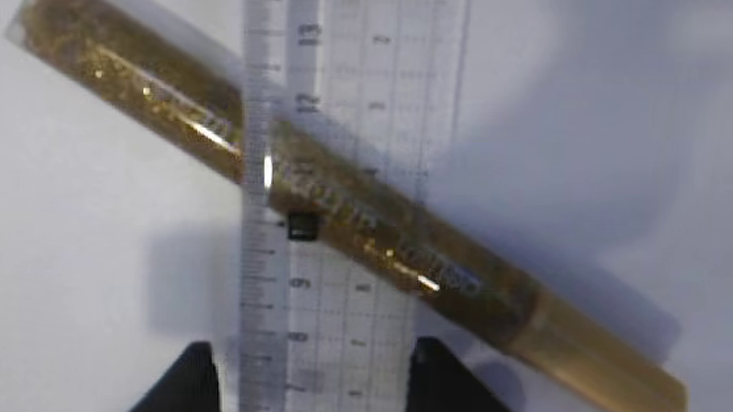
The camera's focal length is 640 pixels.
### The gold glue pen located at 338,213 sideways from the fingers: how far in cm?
0.5 cm right

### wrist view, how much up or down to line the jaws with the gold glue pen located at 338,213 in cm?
3.0 cm up

